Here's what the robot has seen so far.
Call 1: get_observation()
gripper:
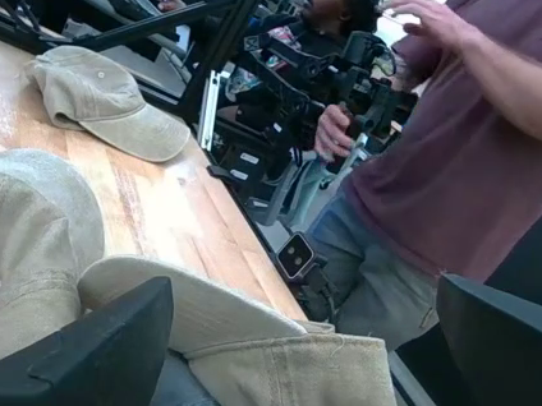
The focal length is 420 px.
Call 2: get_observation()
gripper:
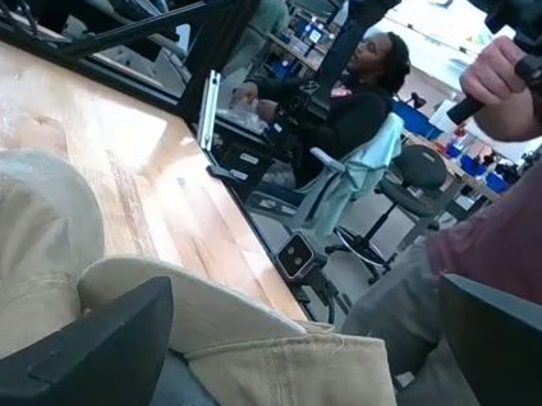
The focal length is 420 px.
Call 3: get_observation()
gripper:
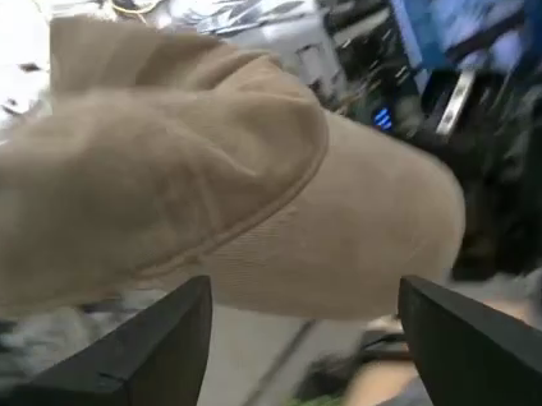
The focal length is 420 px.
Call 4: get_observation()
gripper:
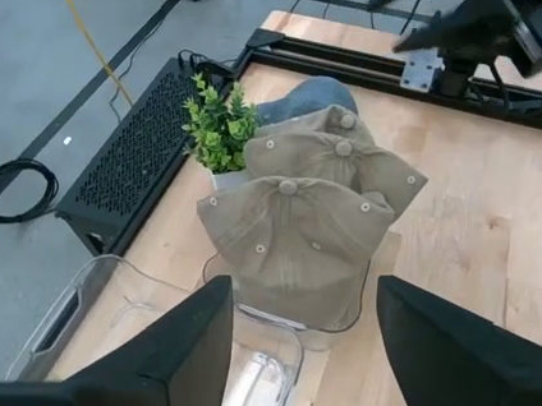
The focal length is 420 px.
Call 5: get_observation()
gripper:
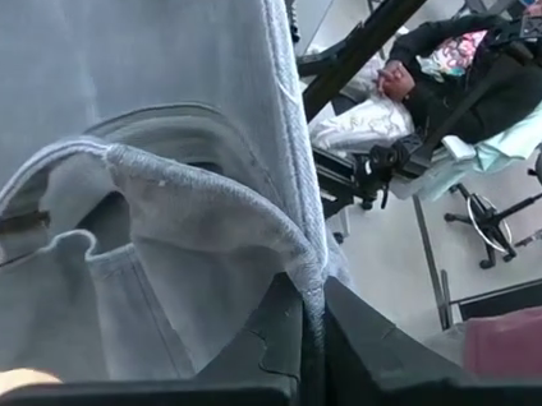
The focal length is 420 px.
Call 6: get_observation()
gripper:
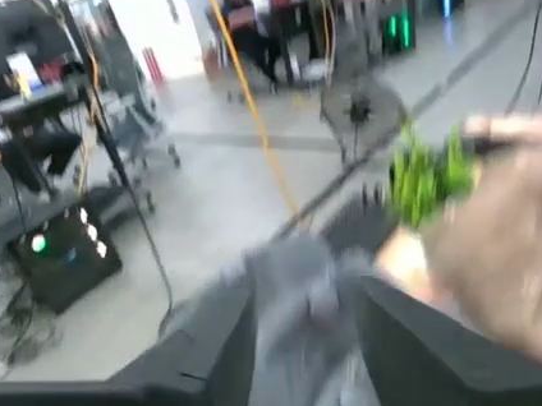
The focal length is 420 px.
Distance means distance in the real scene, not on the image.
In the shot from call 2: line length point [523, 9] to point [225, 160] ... 592 millimetres
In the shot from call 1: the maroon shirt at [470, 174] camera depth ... 679 millimetres
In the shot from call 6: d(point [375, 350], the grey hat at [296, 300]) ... 115 millimetres
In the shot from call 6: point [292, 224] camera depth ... 2347 millimetres
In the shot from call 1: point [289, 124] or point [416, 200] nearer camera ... point [416, 200]
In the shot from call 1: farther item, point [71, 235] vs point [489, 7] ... point [489, 7]
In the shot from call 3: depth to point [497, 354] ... 67 millimetres
